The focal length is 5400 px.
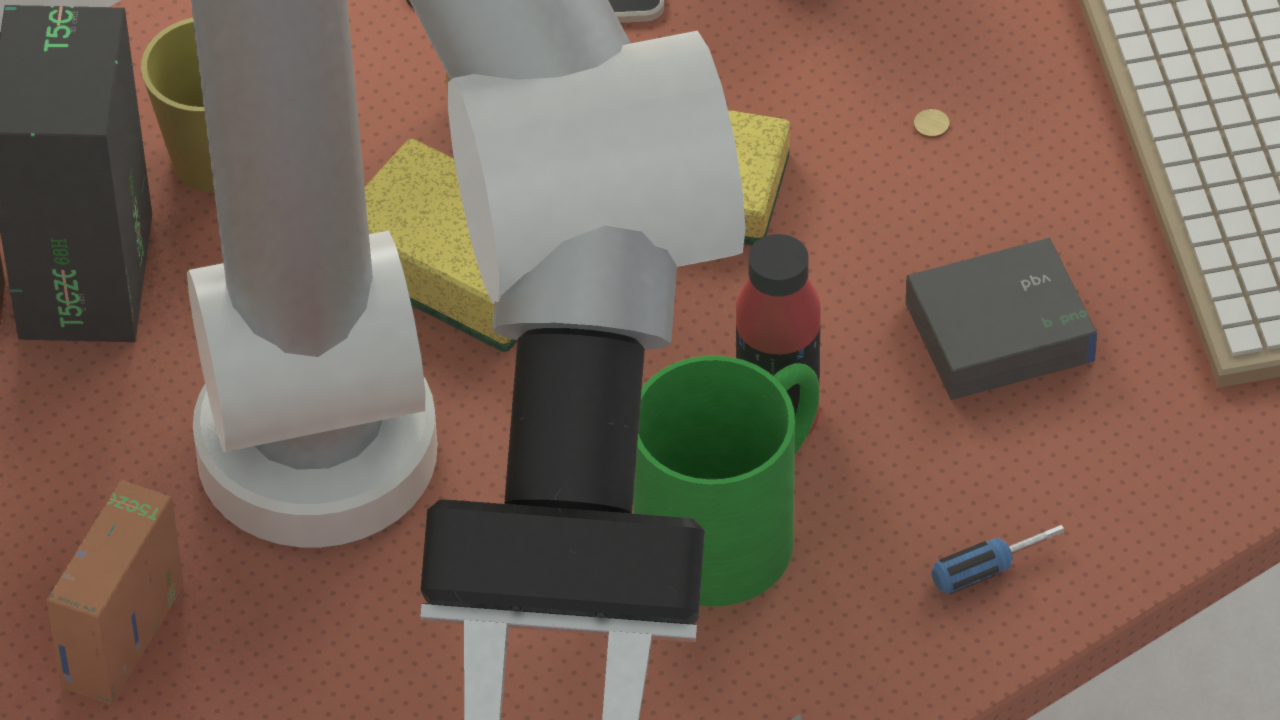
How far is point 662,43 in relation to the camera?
218.9 cm

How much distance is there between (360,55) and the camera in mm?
2956

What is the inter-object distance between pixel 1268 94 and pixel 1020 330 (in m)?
0.220

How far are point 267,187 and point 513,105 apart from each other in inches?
16.87

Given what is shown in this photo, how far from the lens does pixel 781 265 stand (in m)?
2.692

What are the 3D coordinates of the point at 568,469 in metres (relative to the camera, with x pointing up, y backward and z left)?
(-0.044, -2.157, 0.029)

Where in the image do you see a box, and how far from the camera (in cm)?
(72, 174), 272.6 cm

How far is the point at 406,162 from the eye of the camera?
285.3 cm

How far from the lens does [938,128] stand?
2913 mm

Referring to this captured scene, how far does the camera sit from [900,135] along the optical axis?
291.3 centimetres

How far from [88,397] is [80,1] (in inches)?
53.53

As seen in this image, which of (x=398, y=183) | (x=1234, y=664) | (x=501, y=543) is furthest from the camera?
(x=1234, y=664)

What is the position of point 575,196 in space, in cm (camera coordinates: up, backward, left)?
(6.5, -215.4, 2.6)

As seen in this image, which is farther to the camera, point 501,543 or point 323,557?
point 323,557

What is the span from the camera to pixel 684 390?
2.701 metres

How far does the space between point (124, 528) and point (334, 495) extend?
0.118m

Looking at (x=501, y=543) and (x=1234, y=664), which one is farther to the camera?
(x=1234, y=664)

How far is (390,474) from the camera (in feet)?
8.951
